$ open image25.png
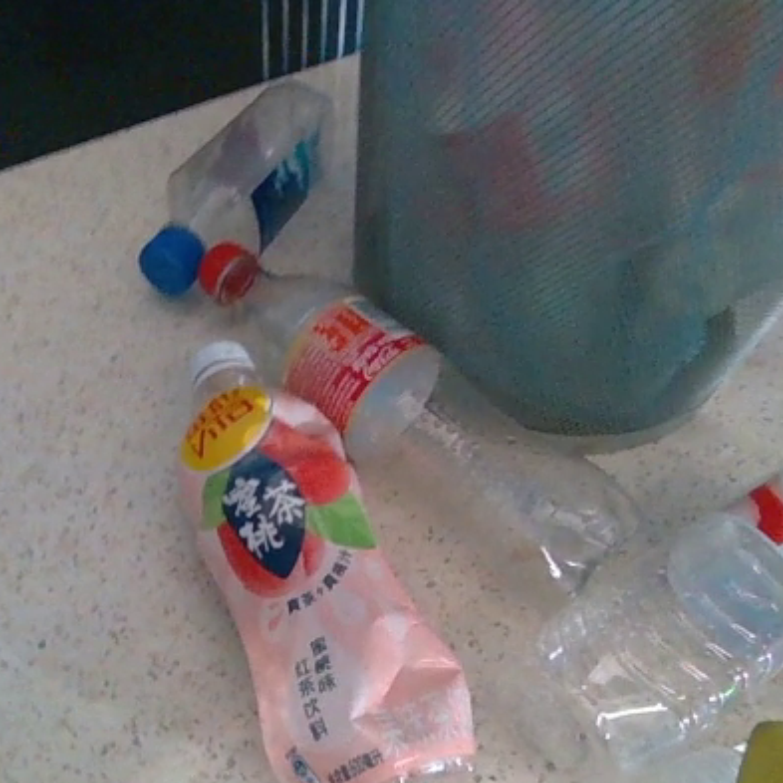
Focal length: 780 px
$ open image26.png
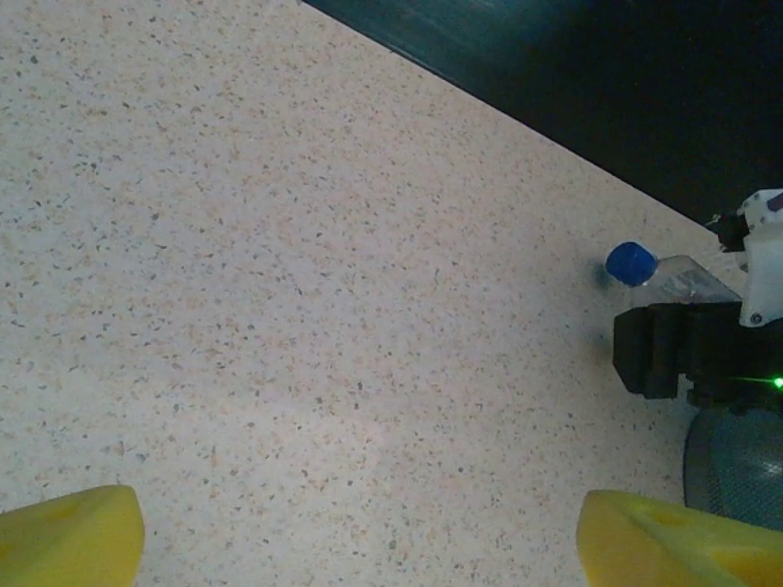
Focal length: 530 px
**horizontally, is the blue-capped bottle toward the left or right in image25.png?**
left

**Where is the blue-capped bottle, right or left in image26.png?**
right

